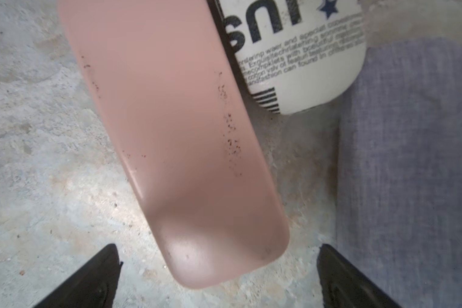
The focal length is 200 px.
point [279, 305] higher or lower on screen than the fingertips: lower
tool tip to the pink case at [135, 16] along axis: 0.05 m
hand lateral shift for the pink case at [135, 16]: 0.04 m left
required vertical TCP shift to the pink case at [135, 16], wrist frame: 0.09 m up
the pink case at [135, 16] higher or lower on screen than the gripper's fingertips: higher
